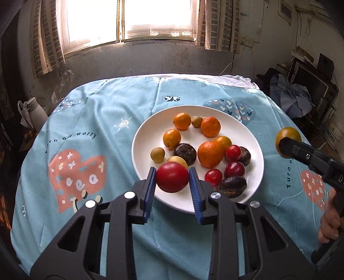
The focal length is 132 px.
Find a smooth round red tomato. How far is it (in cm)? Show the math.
Location: (172, 179)
Opposite edges: (172, 161), (172, 193)
Size in the image = 193 - 161 = 32 px
True size: about 2.9 cm
Depth = focal length * true size / size in the image = 132 * 2.9 / 32 = 12.0 cm
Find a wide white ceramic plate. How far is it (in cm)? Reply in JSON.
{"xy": [247, 133], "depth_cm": 26.9}
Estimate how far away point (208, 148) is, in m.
0.213
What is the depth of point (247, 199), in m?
0.157
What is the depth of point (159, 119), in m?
0.293
